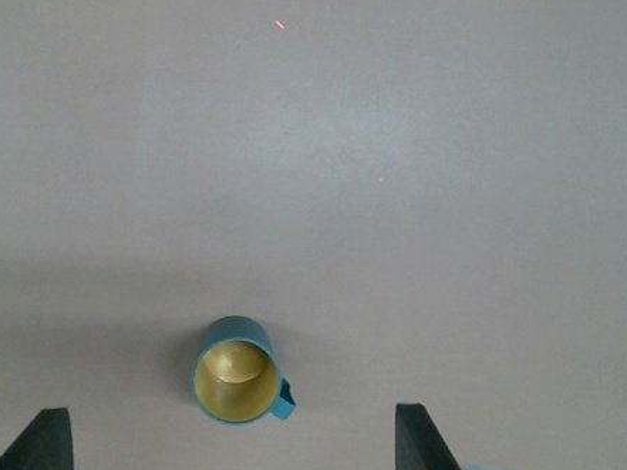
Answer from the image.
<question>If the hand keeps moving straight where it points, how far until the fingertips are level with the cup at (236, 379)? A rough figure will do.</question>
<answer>Looks like 0.41 m.</answer>
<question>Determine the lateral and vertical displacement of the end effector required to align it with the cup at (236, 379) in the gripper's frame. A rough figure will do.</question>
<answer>Move the gripper 0.02 m to the left and 0.17 m down.</answer>
